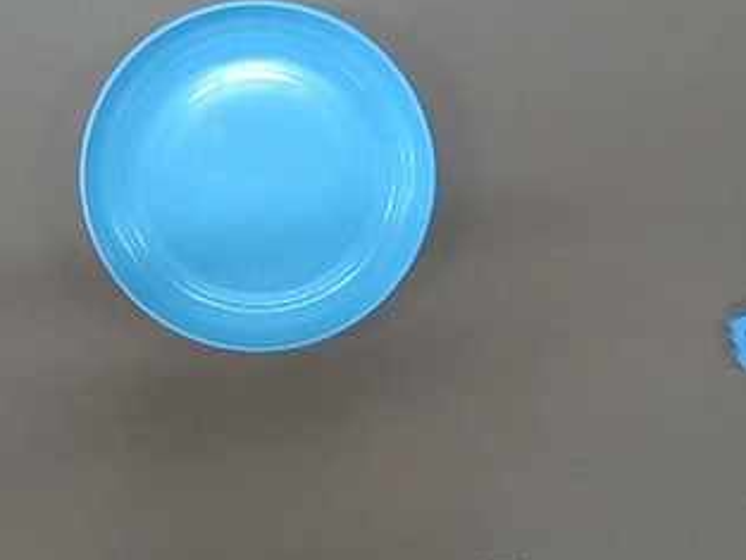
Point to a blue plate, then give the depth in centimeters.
(258, 175), 53.4 centimetres
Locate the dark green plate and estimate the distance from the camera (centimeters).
Not in this picture.
